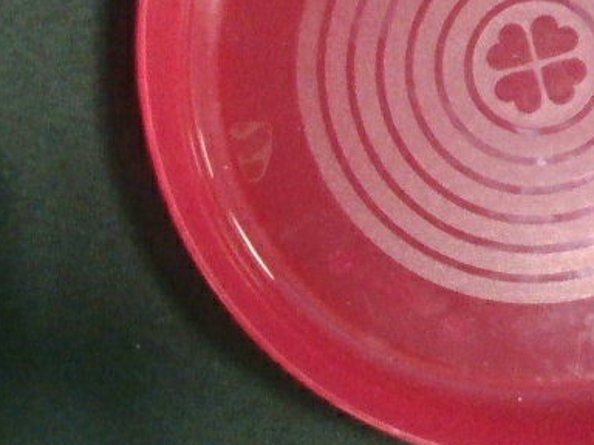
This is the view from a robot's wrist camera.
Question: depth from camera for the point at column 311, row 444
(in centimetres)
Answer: 22.7 cm

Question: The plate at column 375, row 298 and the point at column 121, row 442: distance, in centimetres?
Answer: 7.1 cm

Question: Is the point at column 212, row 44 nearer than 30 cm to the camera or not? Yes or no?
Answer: Yes

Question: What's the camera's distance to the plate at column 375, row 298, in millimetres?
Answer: 226 mm

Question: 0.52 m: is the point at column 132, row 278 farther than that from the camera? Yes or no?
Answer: No

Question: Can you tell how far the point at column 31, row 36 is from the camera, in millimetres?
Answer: 229 mm

